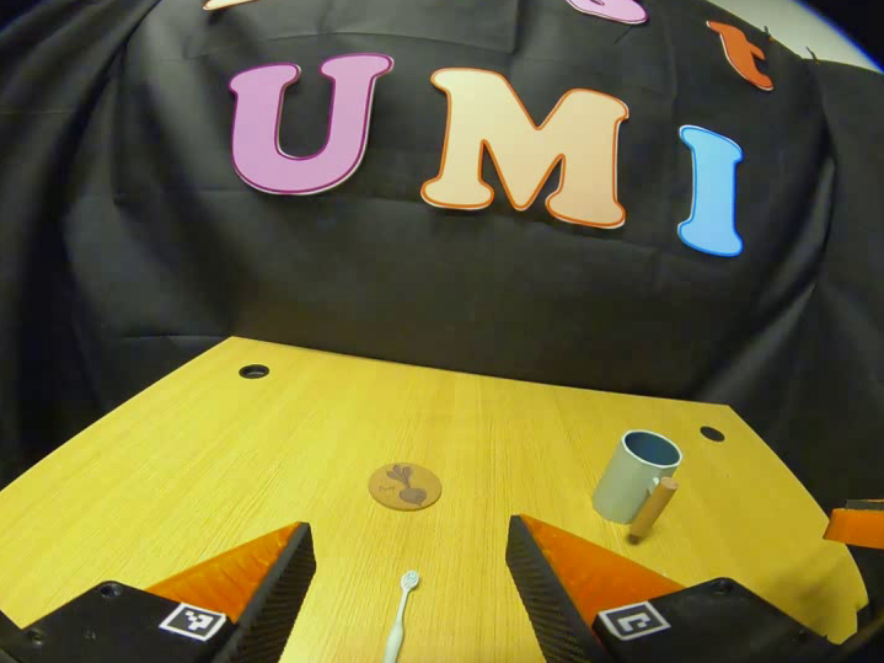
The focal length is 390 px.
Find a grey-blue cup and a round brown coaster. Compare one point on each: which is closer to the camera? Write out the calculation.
Grey-blue cup: at (635, 477), depth ~ 33.1 cm
Round brown coaster: at (405, 485), depth ~ 41.0 cm
Compare the depths: 33.1 < 41.0
Closer to the camera: grey-blue cup
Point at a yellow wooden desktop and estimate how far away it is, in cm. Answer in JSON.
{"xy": [218, 461], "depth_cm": 40.8}
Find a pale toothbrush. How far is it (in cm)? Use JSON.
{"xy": [392, 645], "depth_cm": 21.8}
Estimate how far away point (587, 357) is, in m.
0.681
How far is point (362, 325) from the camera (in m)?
0.700
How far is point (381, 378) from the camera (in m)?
0.663
